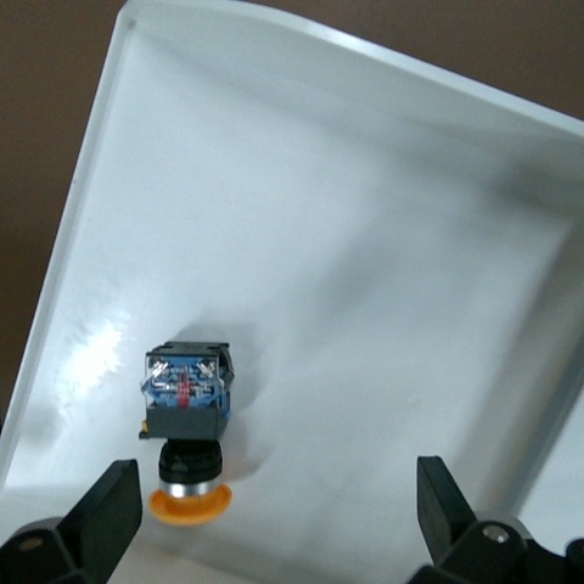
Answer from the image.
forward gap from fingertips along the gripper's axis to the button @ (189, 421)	56 millimeters
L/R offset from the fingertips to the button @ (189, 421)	45 millimeters left
